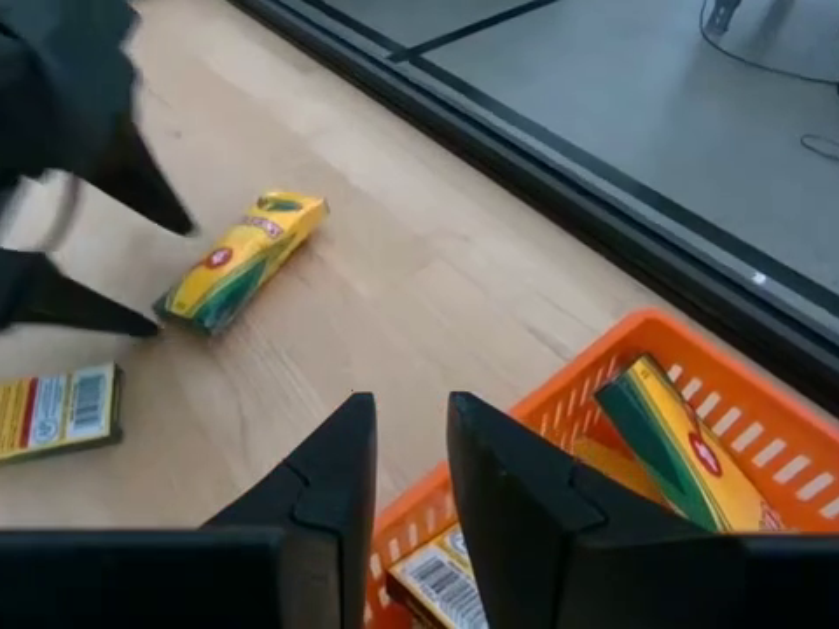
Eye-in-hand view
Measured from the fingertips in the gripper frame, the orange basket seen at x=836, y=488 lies 13.1 centimeters to the right, 4.9 centimeters down and 4.1 centimeters forward.
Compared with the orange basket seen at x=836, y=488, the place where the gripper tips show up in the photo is higher.
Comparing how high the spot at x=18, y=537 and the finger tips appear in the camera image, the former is lower.
